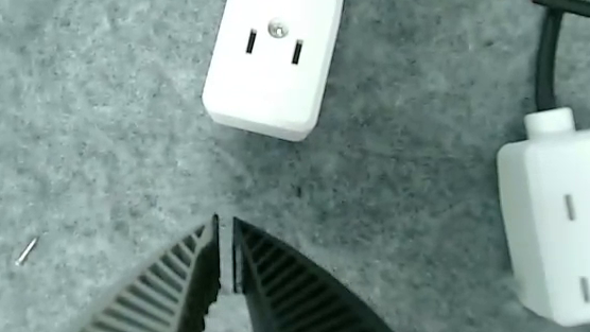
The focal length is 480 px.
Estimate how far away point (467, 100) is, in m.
0.143
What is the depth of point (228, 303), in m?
0.146
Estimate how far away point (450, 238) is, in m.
0.144
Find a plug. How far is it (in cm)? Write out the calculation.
Position in the image: (275, 45)
Edge pixels: (223, 13), (335, 40)
Apparent size = √((335 − 223)² + (40 − 13)²) = 115 px
Physical size ≈ 2.9 cm
Distance = focal length × physical size / apparent size = 480 × 2.9 / 115 = 12.1 cm
